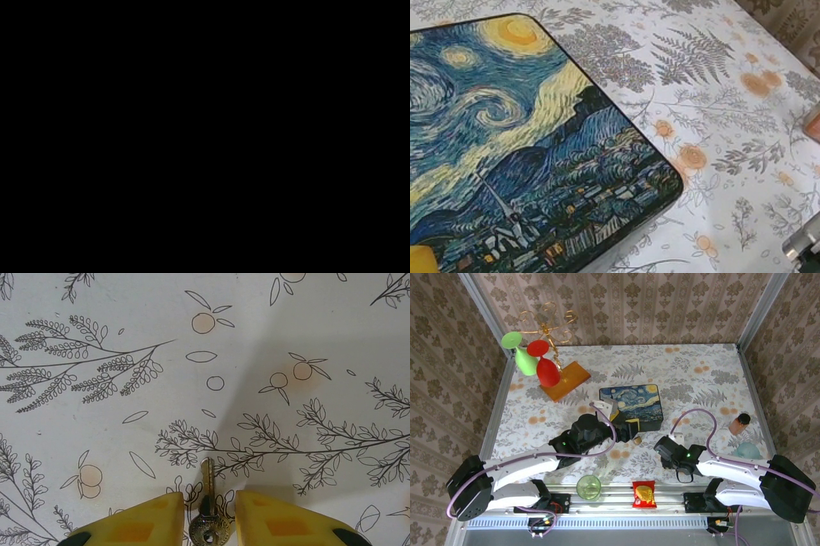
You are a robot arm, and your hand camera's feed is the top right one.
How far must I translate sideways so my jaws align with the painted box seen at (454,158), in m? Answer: Maybe 0.102 metres to the left.
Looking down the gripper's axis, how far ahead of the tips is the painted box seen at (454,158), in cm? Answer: 11.9 centimetres or so.
